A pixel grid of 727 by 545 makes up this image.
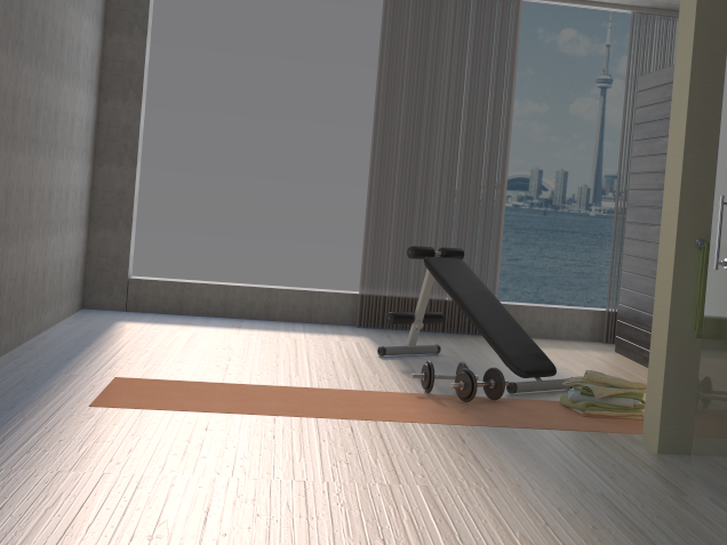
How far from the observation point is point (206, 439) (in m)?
4.24

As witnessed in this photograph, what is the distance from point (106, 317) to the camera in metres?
7.64

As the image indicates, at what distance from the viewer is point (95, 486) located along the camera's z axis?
351 centimetres

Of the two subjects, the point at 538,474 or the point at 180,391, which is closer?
the point at 538,474

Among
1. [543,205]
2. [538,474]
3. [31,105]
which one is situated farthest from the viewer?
[543,205]

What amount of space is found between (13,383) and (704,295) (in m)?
3.29

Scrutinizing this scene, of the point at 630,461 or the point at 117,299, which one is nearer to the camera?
the point at 630,461

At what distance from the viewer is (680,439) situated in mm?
4513

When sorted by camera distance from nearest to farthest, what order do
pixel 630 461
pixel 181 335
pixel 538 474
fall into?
pixel 538 474, pixel 630 461, pixel 181 335

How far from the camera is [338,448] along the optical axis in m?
4.23

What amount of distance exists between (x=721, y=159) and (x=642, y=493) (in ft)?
4.55

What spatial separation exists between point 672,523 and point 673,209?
1555mm

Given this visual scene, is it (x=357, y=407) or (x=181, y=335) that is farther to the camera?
(x=181, y=335)

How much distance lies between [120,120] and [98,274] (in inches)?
47.1

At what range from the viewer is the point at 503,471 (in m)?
4.04

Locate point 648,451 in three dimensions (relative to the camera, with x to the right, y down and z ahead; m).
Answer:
(1.29, 0.81, 4.53)

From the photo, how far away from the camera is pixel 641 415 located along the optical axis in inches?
205

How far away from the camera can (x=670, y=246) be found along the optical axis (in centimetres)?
450

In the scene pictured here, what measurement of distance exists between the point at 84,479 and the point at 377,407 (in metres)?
1.82

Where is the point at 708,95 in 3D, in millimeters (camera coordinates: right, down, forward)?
(1538, -790, 4395)

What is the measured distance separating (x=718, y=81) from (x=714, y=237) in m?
0.78

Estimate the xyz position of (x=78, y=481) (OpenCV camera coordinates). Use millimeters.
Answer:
(-958, 703, 3554)

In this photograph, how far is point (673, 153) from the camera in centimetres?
452
